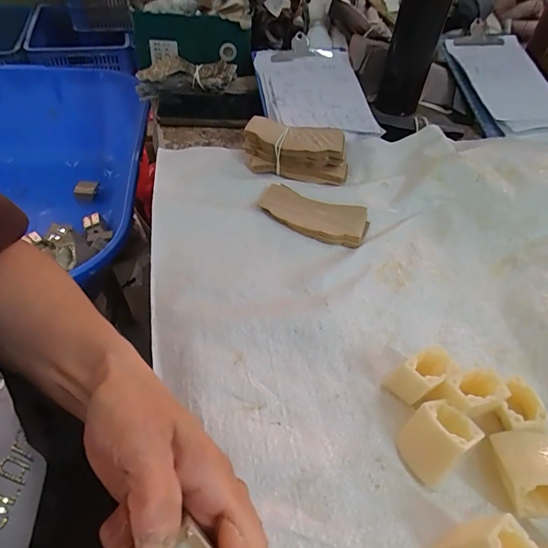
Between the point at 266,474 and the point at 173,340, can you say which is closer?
the point at 266,474

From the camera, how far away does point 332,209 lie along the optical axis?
428 mm

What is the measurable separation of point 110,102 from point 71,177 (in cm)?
18.7

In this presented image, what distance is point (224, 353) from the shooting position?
312mm

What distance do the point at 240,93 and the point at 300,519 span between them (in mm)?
555

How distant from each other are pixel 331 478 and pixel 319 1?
2.179ft

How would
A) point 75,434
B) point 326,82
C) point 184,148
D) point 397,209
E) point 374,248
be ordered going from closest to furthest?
point 75,434 < point 374,248 < point 397,209 < point 184,148 < point 326,82

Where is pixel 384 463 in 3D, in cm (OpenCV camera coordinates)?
(7.3, 12.5, 26.9)

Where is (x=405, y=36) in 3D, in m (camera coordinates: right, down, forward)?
(0.170, -0.306, 0.524)

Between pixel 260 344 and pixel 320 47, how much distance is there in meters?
0.511

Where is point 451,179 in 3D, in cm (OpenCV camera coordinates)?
(20.1, -10.7, 46.2)

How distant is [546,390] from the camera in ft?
1.032

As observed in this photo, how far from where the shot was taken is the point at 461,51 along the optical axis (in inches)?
27.04

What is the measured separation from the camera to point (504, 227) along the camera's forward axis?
43.5 centimetres

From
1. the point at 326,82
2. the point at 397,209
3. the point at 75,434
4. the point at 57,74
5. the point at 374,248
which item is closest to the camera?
the point at 75,434

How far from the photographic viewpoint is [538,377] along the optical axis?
1.062ft

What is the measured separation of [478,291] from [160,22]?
54.2 cm

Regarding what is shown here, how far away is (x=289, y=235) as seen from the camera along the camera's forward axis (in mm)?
415

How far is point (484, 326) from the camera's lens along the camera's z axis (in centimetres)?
36.0

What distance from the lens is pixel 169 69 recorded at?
1.907 ft

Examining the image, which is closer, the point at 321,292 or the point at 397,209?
the point at 321,292

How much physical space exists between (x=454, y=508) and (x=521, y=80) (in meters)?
0.635

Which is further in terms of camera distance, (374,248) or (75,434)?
(374,248)
